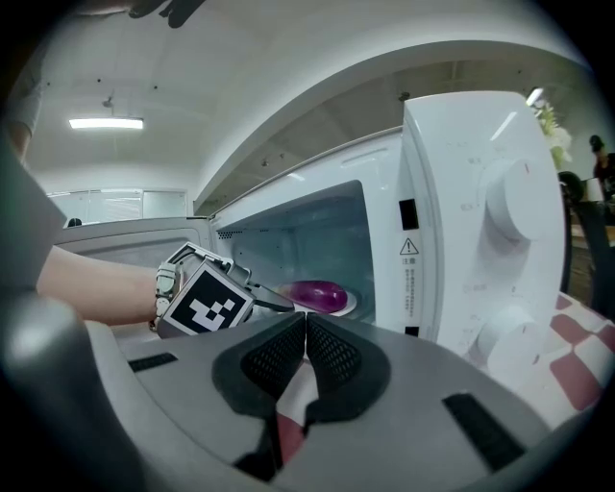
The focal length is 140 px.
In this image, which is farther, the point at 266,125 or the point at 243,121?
the point at 243,121

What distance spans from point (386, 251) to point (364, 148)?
0.289 feet

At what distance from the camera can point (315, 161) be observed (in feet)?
0.433

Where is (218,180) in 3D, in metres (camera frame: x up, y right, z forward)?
(1.055, -1.503, 2.065)

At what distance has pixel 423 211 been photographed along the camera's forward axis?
0.083 m

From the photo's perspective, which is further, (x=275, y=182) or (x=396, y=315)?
(x=275, y=182)

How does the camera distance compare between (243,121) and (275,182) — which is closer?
(275,182)

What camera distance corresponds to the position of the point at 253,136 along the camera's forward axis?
1.326 metres

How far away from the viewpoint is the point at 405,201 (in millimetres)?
96

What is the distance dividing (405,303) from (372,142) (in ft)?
0.441

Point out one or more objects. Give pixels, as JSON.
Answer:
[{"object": "eggplant", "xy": [316, 296]}]

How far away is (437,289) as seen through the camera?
73 mm

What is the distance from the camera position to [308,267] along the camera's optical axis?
46.4cm

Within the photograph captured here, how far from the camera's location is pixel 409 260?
0.318ft

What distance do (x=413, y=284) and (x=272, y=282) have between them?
0.370m

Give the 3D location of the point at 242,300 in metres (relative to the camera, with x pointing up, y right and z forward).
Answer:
(-0.049, -0.058, 0.116)

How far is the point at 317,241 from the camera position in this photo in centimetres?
44.0

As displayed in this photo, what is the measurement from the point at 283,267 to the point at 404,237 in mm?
386
